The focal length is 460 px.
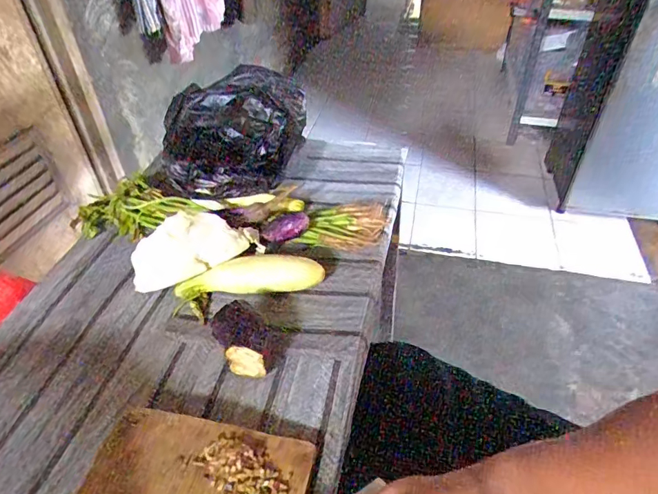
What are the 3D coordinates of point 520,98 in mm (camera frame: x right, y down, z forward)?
(836, -649, 2008)

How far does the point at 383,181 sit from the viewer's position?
68.2cm

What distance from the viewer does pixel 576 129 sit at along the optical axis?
5.556 ft

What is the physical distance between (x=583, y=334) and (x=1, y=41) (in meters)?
1.69

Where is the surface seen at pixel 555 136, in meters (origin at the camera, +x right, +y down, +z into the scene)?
(0.883, -0.431, 1.790)

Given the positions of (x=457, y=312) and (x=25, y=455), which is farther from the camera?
(x=457, y=312)

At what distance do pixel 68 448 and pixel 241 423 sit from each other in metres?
0.15

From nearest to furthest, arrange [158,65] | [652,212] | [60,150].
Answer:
[60,150]
[158,65]
[652,212]

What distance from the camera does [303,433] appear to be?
404mm

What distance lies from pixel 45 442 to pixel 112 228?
29.0 cm

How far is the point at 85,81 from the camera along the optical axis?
1203mm

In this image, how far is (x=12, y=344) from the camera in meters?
0.48

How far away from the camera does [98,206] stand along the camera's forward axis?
62.4 cm

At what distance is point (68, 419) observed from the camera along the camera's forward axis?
430 millimetres

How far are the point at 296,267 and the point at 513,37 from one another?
2.25 metres

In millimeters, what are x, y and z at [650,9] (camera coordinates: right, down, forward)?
(768, -569, 1100)

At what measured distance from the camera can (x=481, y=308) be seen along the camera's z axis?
1.42 metres

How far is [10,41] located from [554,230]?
175.0 cm

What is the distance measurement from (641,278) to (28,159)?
1877mm

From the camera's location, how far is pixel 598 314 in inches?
56.14

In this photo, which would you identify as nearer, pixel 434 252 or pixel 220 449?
pixel 220 449

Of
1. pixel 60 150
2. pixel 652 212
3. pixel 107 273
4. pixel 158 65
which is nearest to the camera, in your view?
pixel 107 273

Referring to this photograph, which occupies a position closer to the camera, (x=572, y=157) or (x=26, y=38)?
(x=26, y=38)
